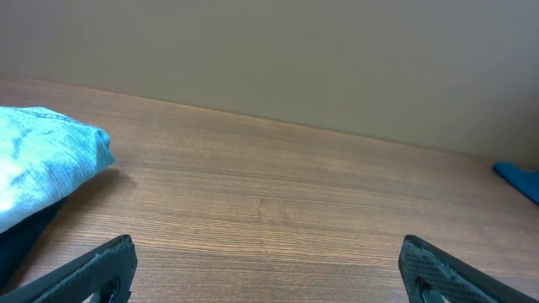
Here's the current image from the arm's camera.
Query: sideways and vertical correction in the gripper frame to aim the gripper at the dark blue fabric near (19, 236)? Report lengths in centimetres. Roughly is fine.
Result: 22cm to the left; 10cm down.
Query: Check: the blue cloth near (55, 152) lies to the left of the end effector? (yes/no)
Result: Yes.
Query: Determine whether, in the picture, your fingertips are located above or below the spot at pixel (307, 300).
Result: Above.
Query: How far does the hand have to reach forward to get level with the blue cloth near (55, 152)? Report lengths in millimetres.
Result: 171mm.
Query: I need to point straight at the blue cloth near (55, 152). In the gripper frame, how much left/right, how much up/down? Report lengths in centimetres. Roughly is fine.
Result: 21cm to the left; 5cm down.
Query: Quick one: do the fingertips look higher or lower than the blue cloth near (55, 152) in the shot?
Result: Lower.
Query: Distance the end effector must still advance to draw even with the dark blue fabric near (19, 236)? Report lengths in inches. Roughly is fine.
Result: 4in.
